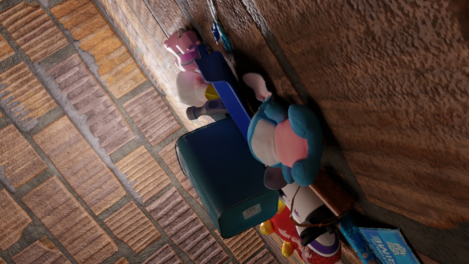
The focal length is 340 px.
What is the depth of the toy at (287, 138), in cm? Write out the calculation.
Opposite edges: (260, 75), (268, 188)
Real size ≈ 19.9 cm
Size in pixels = √((268 − 260)² + (188 − 75)²) = 113 px
Distance = focal length × real size ÷ size in pixels = 340 × 19.9 ÷ 113 = 59.9 cm
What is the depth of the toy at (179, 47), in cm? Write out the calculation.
Opposite edges: (182, 28), (182, 71)
Real size ≈ 11.2 cm
Size in pixels = 71 − 28 = 43 px
Distance = focal length × real size ÷ size in pixels = 340 × 11.2 ÷ 43 = 88.6 cm
